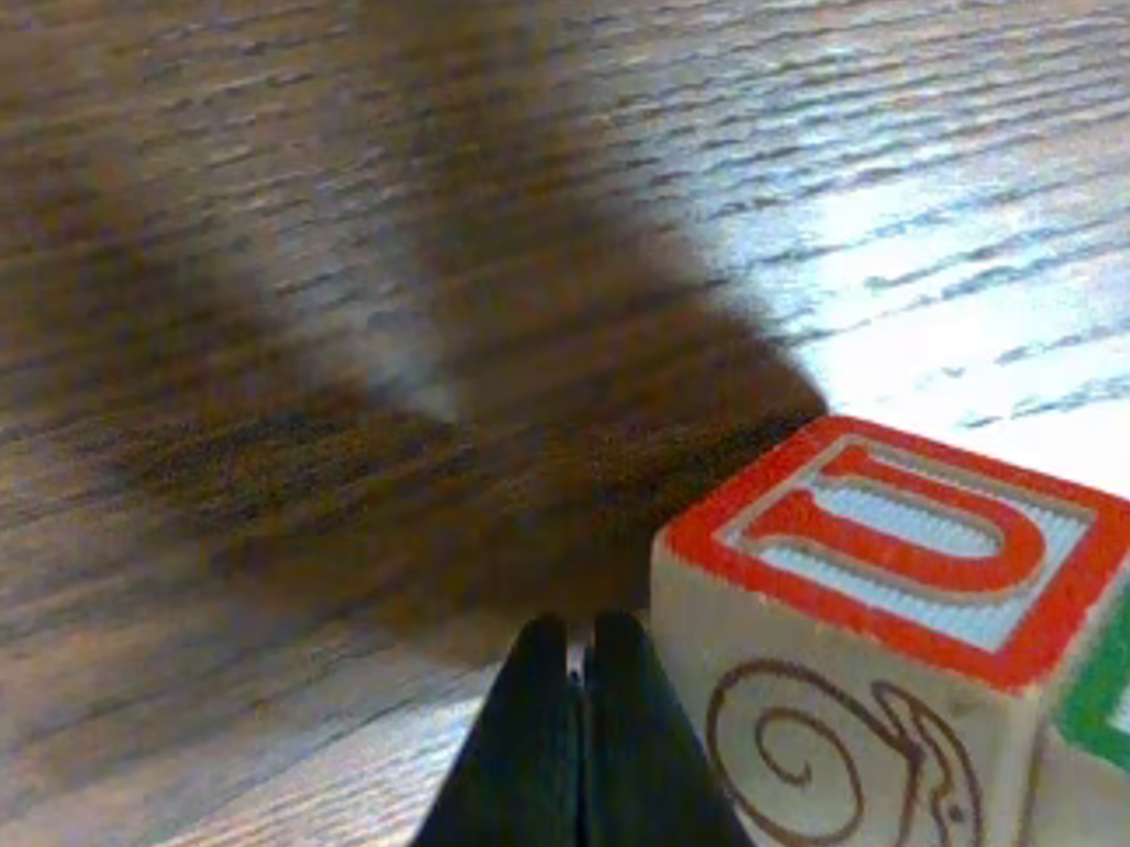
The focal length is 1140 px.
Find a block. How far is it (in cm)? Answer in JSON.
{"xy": [890, 572], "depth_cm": 8.8}
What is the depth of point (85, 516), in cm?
8.1
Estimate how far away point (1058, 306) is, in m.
0.121
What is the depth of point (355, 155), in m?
0.082
